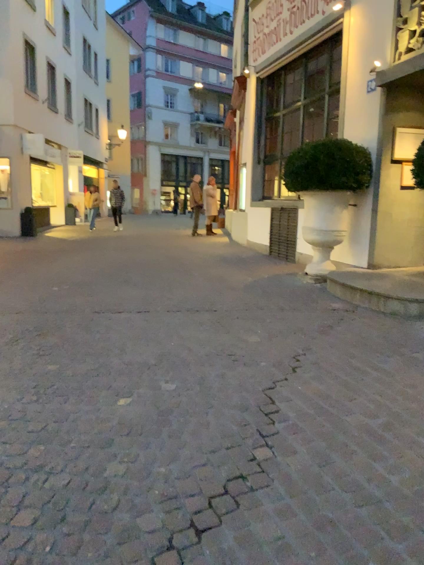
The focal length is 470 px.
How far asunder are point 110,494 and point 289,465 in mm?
805

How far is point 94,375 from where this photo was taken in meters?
3.30

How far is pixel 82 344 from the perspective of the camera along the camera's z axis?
396 cm

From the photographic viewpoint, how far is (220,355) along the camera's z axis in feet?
11.7

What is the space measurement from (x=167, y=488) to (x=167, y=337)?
2.01 meters

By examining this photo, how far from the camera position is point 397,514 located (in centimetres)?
179

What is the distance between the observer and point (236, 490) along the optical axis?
201 cm

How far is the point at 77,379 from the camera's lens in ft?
10.7

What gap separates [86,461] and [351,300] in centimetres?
329

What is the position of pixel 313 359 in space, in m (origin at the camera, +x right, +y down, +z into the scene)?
(0.73, 0.60, 3.37)

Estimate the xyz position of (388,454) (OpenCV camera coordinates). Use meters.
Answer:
(0.82, 0.83, 2.18)

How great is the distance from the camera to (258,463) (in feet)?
7.16

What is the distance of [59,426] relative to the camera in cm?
264

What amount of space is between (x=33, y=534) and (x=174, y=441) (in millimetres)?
794

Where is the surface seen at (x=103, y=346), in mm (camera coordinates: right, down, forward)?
(-885, 579, 3871)

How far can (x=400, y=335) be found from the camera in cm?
379

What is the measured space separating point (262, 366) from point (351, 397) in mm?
709

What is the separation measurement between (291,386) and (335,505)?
3.67ft
